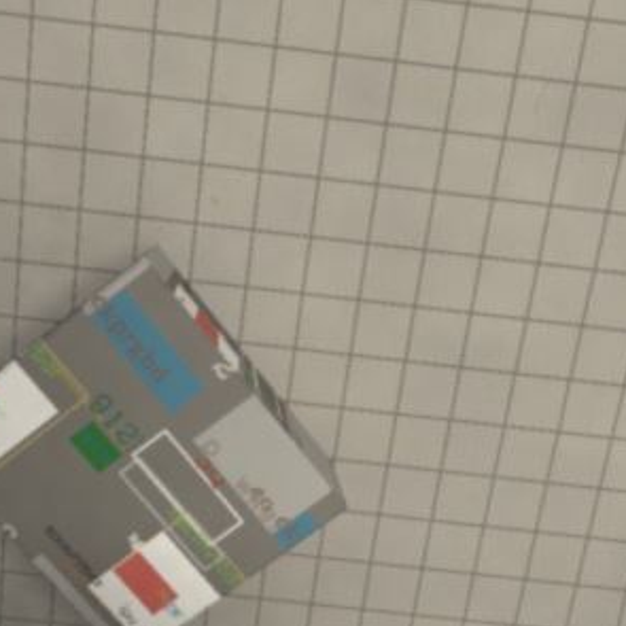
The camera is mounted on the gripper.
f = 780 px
Input: Tell me the distance from the viewpoint to the box located at (x=138, y=457). In cm, please.
Output: About 16.5 centimetres from the camera.
Input: the depth at pixel (x=206, y=427)? In cm, please.
Output: Looks like 16.6 centimetres.
Input: Taking 11 centimetres as the threshold, is pixel (x=557, y=349) beyond it from the camera? (Y/N)
Output: Y
Input: Estimate how far pixel (x=128, y=247) lies from the box located at (x=138, y=457) in the physical scene. In cm, please.
Output: Looks like 5.2 centimetres.
Input: Find the depth of pixel (x=412, y=467). In cm, please.
Output: It's about 20.4 centimetres away.
